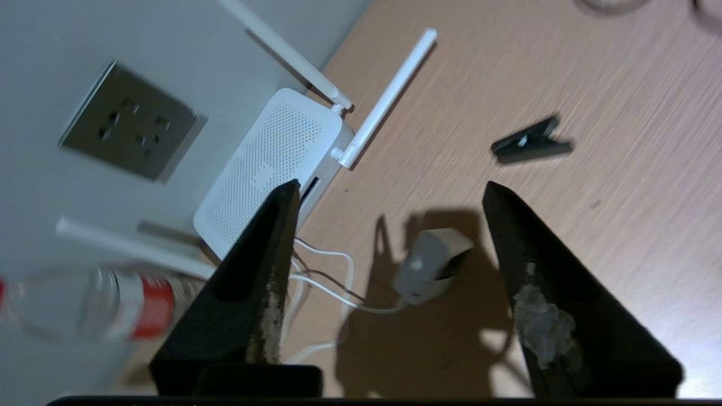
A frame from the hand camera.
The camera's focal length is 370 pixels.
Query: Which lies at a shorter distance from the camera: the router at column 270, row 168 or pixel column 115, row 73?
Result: pixel column 115, row 73
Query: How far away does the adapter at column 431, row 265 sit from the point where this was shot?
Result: 12.0 inches
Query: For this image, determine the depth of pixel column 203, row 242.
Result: 19.3 inches
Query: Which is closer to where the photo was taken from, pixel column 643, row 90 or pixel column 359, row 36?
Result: pixel column 643, row 90
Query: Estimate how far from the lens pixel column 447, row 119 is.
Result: 15.3 inches
